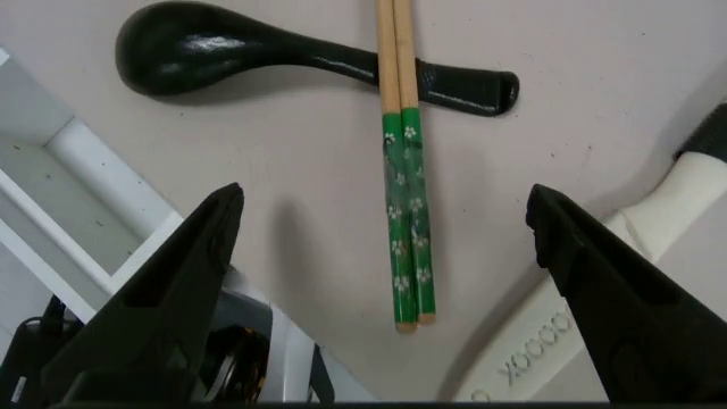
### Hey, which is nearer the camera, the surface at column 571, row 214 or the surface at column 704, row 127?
The surface at column 571, row 214

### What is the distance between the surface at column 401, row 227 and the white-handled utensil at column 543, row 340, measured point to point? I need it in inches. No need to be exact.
3 in

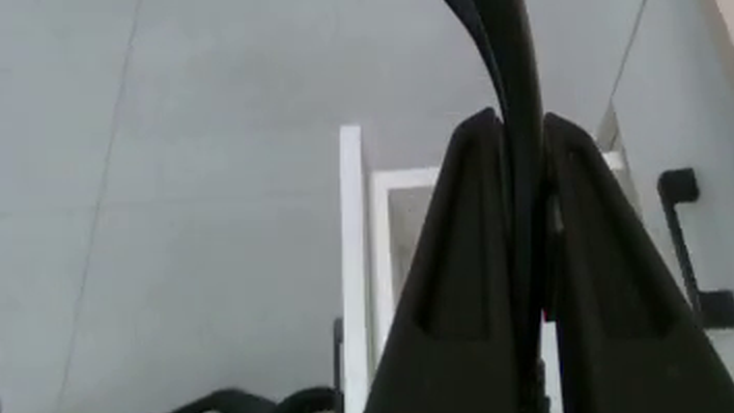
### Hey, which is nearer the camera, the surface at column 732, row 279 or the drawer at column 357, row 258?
The surface at column 732, row 279

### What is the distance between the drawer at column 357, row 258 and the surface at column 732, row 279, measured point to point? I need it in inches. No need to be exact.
11 in

